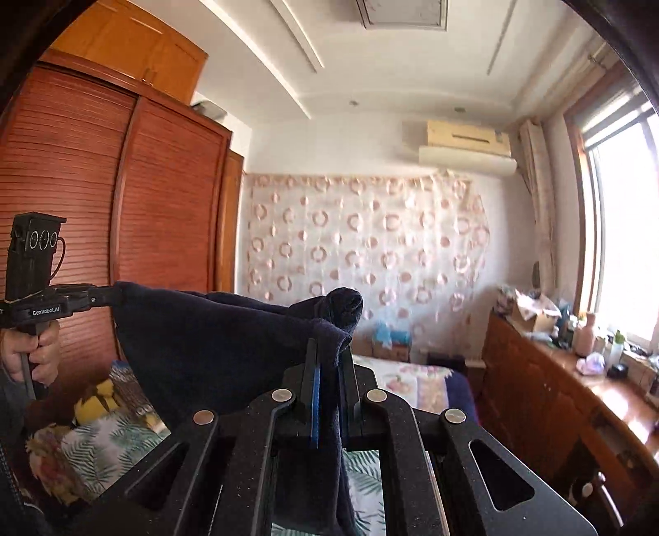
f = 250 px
For this image, determine the depth of the spot at (236, 285). (in m) A rough figure will do.
Answer: Roughly 2.5 meters from the viewpoint.
For this image, determine the depth of the spot at (512, 288). (in m) A rough figure will do.
Answer: Roughly 1.7 meters from the viewpoint.
For this image, determine the depth of the spot at (290, 136). (in m) A rough figure will do.
Answer: Roughly 2.3 meters from the viewpoint.
For this image, determine the depth of the spot at (260, 163). (in m) A rough figure will do.
Answer: Roughly 2.4 meters from the viewpoint.
For this image, determine the depth of the spot at (236, 185). (in m) A rough figure will do.
Answer: Roughly 2.3 meters from the viewpoint.
For this image, determine the depth of the spot at (477, 290). (in m) A rough figure will do.
Answer: Roughly 2.0 meters from the viewpoint.
Give the depth of the spot at (319, 103) relative to the camera. (in m) A rough figure will do.
Answer: 2.0 meters, roughly.
What's the 3D distance the spot at (236, 285) to the spot at (477, 290), in m? A rough figure will do.
Answer: Roughly 2.3 meters in a straight line.
